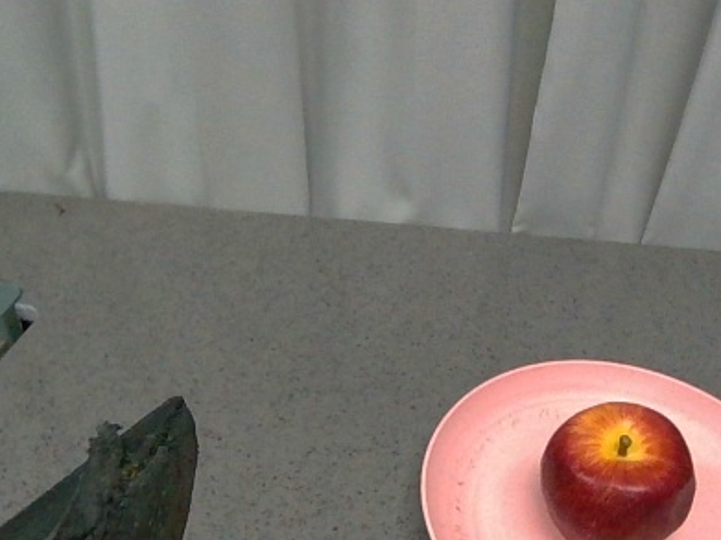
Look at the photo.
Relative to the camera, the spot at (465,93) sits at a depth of 0.650 m.
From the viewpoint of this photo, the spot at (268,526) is 0.425 m away.
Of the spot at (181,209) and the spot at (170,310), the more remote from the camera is the spot at (181,209).
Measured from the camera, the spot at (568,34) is 0.594 m away.
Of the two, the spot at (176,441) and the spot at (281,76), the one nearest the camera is the spot at (176,441).
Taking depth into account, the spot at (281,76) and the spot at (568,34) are 0.255 m apart.
